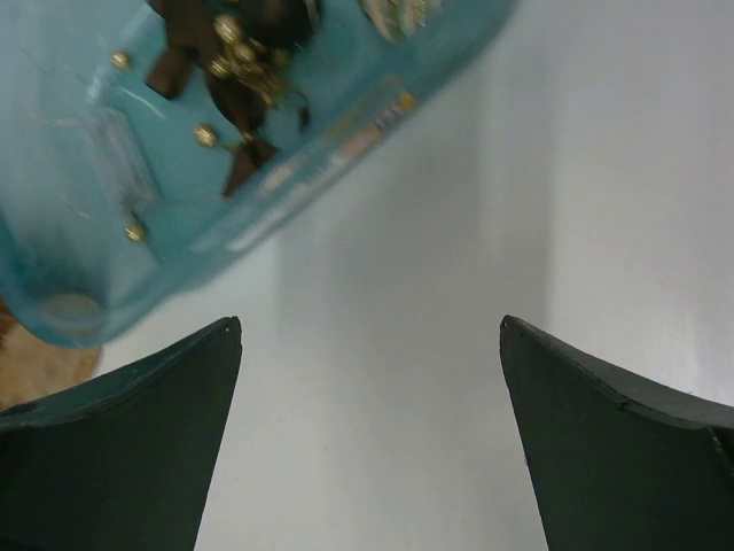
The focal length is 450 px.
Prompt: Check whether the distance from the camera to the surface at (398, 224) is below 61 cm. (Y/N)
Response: Y

